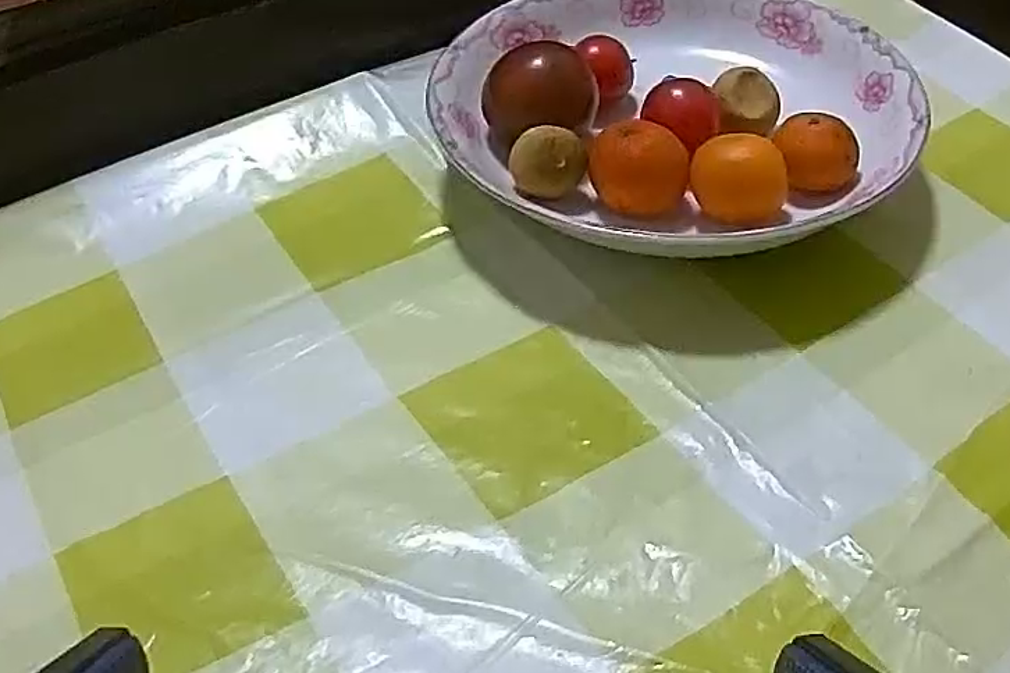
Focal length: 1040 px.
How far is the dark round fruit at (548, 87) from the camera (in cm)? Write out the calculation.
Actual span: about 4.2 cm
Opposite edges: (481, 101), (595, 79)
Span in the image = sqrt((595 - 481)^2 + (101 - 79)^2) = 116 px
Depth = focal length * actual span / span in the image = 1040 * 4.2 / 116 = 37.7 cm
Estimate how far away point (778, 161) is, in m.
0.328
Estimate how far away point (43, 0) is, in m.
0.367
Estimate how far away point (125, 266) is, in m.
0.365
